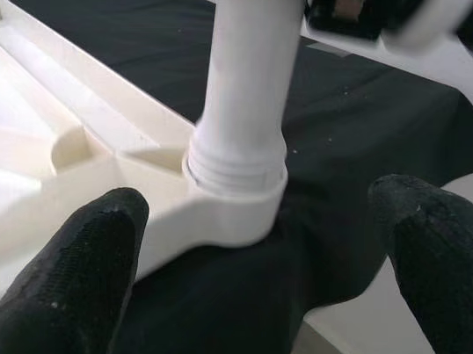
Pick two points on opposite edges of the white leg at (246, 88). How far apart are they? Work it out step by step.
Real size ≈ 4.1 cm
Endpoints: (207, 85), (287, 93)
Apparent size = √((287 - 207)² + (93 - 85)²) = 80 px
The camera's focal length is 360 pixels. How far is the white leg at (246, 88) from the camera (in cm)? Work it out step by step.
Depth = focal length · real size / apparent size = 360 · 4.1 / 80 = 18.4 cm
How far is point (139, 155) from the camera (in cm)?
20.5
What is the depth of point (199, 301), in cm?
20.1
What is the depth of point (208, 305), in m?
0.20
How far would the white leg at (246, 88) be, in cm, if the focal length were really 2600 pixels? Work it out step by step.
Depth = focal length · real size / apparent size = 2600 · 4.1 / 80 = 133.2 cm
